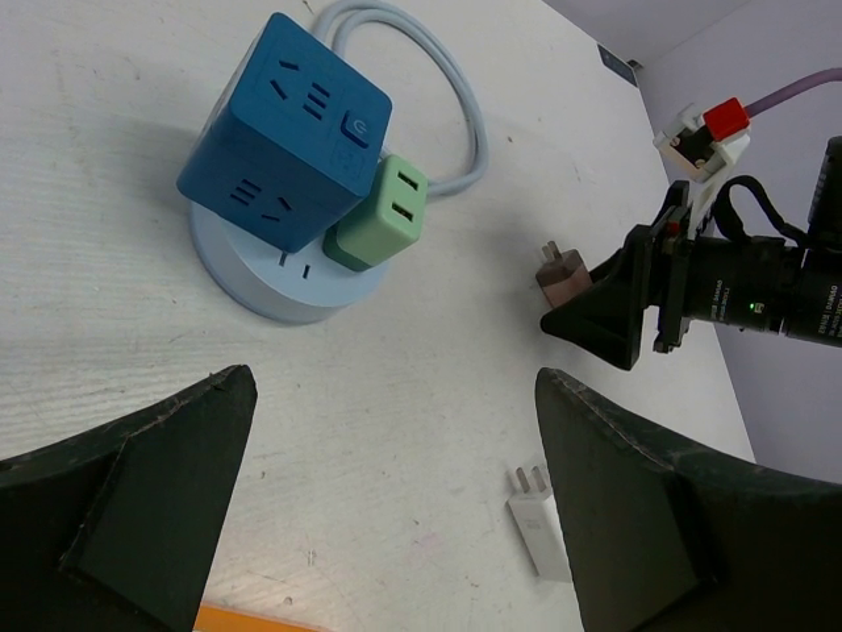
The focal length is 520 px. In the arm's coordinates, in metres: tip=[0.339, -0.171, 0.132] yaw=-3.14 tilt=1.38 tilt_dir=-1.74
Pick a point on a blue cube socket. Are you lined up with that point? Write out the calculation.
Blue cube socket: at (282, 163)
Going straight down, the gripper lands at: (226, 439)
Gap right in the image: about -0.030 m (measured parallel to the ground, though from here the point appears right of the landing spot)
Gap up in the image: about 0.082 m
Image right, in the arm's axes = (cos(yaw), sin(yaw)) = (cos(-3.14), sin(-3.14)) = (-1.000, -0.002)
Image up, in the arm's axes = (-sin(yaw), cos(yaw)) = (0.002, -1.000)
Move = gap right * image right + gap up * image up = -0.030 * (-1.000, -0.002) + 0.082 * (0.002, -1.000) = (0.030, -0.082) m
Target = tip + move = (0.339, -0.171) + (0.030, -0.082) = (0.369, -0.253) m
Distance to move = sqrt(0.030^2 + (-0.082)^2) = 0.087 m
Lined up (within 0.02 m)? 0.087 >= 0.02, so no
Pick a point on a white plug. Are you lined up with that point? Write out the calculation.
White plug: at (533, 503)
Going straight down, the gripper lands at: (226, 439)
Gap right in the image: about 0.189 m
Gap up in the image: about -0.015 m
Image right, in the arm's axes = (cos(yaw), sin(yaw)) = (cos(-3.14), sin(-3.14)) = (-1.000, -0.002)
Image up, in the arm's axes = (-sin(yaw), cos(yaw)) = (0.002, -1.000)
Move = gap right * image right + gap up * image up = 0.189 * (-1.000, -0.002) + (-0.015) * (0.002, -1.000) = (-0.189, 0.015) m
Target = tip + move = (0.339, -0.171) + (-0.189, 0.015) = (0.150, -0.156) m
Distance to move = sqrt((-0.189)^2 + 0.015^2) = 0.190 m
Lined up (within 0.02 m)? 0.190 >= 0.02, so no
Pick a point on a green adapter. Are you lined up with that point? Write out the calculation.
Green adapter: at (382, 227)
Going straight down, the gripper lands at: (226, 439)
Gap right in the image: about 0.023 m
Gap up in the image: about 0.085 m
Image right, in the arm's axes = (cos(yaw), sin(yaw)) = (cos(-3.14), sin(-3.14)) = (-1.000, -0.002)
Image up, in the arm's axes = (-sin(yaw), cos(yaw)) = (0.002, -1.000)
Move = gap right * image right + gap up * image up = 0.023 * (-1.000, -0.002) + 0.085 * (0.002, -1.000) = (-0.023, -0.085) m
Target = tip + move = (0.339, -0.171) + (-0.023, -0.085) = (0.316, -0.256) m
Distance to move = sqrt((-0.023)^2 + (-0.085)^2) = 0.088 m
Lined up (within 0.02 m)? 0.088 >= 0.02, so no
